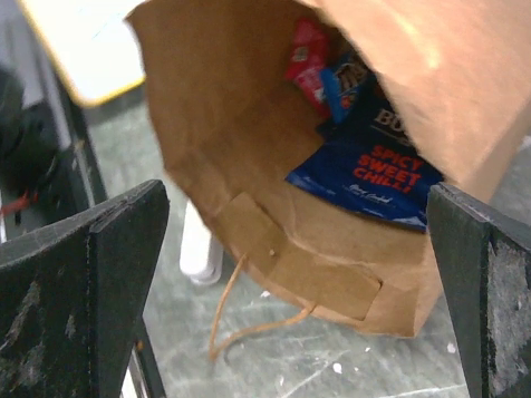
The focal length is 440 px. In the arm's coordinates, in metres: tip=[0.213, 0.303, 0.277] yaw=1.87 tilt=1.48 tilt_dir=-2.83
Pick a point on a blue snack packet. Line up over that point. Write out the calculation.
Blue snack packet: at (378, 167)
Where the gripper would land: (339, 320)
Error right in the picture: about 0.039 m
Error up in the picture: about 0.144 m
Picture right, in the arm's axes = (cos(yaw), sin(yaw)) = (cos(1.87), sin(1.87)) = (-0.295, 0.956)
Picture up, in the arm's axes = (-sin(yaw), cos(yaw)) = (-0.956, -0.295)
Move = error right * picture right + error up * picture up = 0.039 * (-0.295, 0.956) + 0.144 * (-0.956, -0.295) = (-0.149, -0.005) m
Goal = tip + move = (0.213, 0.303) + (-0.149, -0.005) = (0.064, 0.298) m
Length of the move = sqrt((-0.149)^2 + (-0.005)^2) = 0.149 m
Already lined up (within 0.02 m)? 0.149 >= 0.02, so no
